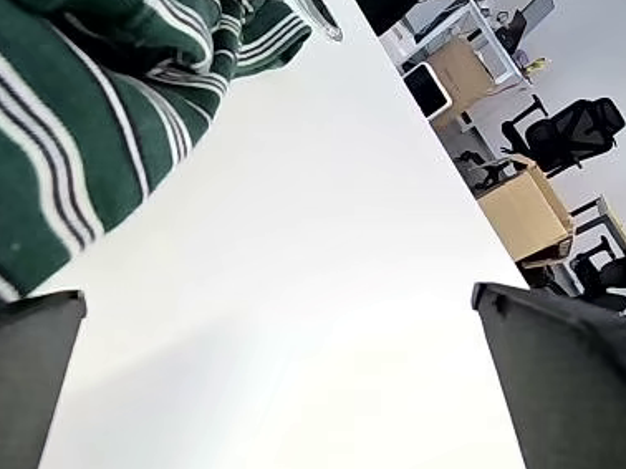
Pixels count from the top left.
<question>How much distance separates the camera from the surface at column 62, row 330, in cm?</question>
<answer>The surface at column 62, row 330 has a depth from the camera of 8.5 cm.</answer>
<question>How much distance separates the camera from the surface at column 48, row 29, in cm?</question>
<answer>The surface at column 48, row 29 has a depth from the camera of 10.3 cm.</answer>
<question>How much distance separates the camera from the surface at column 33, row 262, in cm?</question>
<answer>The surface at column 33, row 262 has a depth from the camera of 9.5 cm.</answer>
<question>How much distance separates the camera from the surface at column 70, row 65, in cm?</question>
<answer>The surface at column 70, row 65 has a depth from the camera of 10.4 cm.</answer>
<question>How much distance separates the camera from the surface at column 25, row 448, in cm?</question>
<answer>The surface at column 25, row 448 has a depth from the camera of 7.7 cm.</answer>
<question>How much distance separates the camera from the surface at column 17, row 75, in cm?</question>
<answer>The surface at column 17, row 75 has a depth from the camera of 9.3 cm.</answer>
